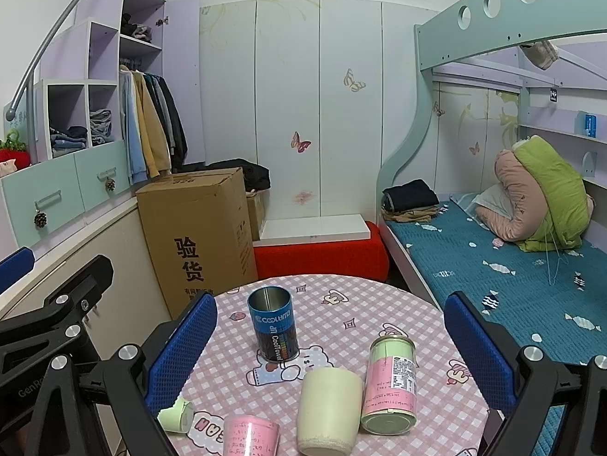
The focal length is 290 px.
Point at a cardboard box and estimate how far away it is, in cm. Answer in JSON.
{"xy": [255, 200], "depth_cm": 152.7}
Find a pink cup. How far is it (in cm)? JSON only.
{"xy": [250, 438], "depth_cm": 23.3}
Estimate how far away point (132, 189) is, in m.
1.169
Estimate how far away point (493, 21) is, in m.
0.772
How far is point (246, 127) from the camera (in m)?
1.674
